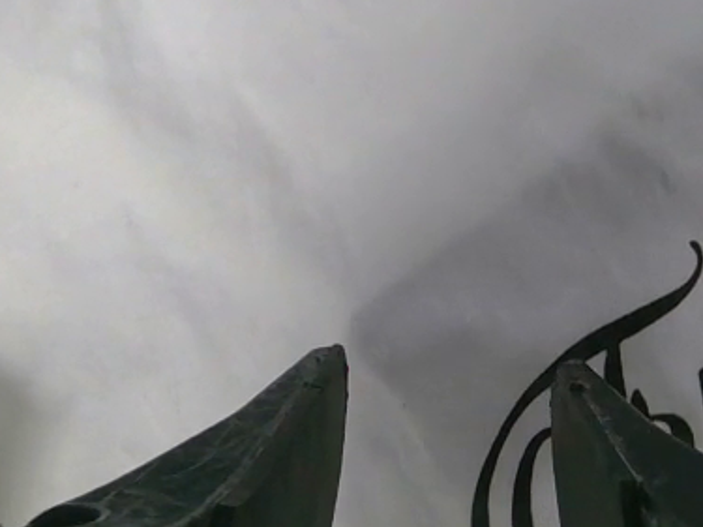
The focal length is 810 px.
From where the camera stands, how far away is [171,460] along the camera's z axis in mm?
98

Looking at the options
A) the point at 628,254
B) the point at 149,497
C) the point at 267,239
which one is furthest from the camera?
the point at 267,239

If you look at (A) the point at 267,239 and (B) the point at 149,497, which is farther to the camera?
(A) the point at 267,239

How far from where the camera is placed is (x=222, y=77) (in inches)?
6.45

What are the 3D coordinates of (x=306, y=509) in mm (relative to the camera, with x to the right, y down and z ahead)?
(-6, 33, 111)

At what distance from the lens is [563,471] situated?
0.120 metres

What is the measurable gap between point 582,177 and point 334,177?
0.154 feet

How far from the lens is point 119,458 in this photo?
0.177 m

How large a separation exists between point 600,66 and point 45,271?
12.0 centimetres

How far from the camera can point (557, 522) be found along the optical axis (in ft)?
0.491

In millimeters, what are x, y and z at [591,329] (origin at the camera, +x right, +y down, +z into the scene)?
(44, 12, 145)

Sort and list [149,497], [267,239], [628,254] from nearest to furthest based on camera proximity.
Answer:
[149,497], [628,254], [267,239]

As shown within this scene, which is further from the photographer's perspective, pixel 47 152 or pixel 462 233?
pixel 47 152

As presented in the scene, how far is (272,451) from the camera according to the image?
9.8 centimetres

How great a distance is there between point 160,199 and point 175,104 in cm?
1.9

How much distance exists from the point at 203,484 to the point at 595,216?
8.7cm

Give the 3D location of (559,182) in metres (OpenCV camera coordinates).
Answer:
(0.038, -0.015, 0.145)

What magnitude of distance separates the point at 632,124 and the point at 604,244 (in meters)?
0.022

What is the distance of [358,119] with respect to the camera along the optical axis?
0.156m

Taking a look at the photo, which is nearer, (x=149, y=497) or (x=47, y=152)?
(x=149, y=497)

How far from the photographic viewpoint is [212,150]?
16.6 centimetres

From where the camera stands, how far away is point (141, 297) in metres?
0.173
